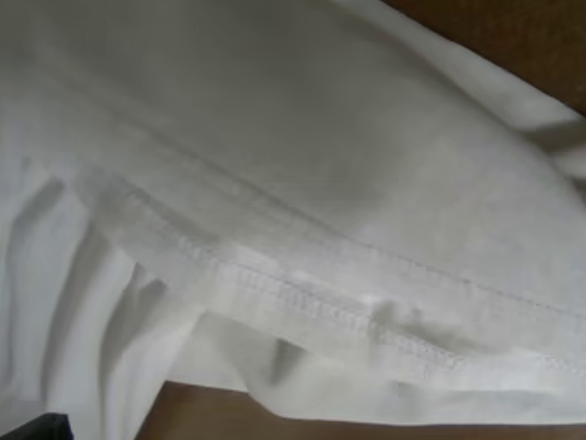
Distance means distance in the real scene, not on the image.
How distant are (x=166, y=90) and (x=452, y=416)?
15.0 centimetres

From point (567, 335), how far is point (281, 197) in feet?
0.325

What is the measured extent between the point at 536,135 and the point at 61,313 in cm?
18.6

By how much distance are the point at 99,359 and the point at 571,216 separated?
0.590 ft

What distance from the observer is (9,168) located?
220 millimetres

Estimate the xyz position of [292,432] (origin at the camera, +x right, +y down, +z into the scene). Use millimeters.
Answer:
(0, 88, 230)

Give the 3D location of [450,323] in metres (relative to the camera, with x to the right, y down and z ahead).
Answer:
(0.051, 0.033, 0.176)

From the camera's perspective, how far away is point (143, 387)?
22.5 cm

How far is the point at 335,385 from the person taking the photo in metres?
0.201

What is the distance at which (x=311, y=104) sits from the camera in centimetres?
17.1

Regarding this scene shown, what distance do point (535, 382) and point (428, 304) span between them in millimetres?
47

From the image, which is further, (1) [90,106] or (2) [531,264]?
(1) [90,106]

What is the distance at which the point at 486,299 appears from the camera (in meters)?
0.169

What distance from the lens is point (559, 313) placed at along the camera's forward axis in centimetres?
16.5

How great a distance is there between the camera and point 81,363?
0.738 ft

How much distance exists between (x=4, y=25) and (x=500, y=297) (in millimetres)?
189

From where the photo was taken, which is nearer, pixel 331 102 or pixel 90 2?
pixel 331 102

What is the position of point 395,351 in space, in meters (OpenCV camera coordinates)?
(0.035, 0.044, 0.185)

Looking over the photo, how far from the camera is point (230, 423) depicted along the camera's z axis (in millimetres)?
237

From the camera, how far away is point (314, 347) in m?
0.192

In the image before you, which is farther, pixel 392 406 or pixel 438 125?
pixel 392 406
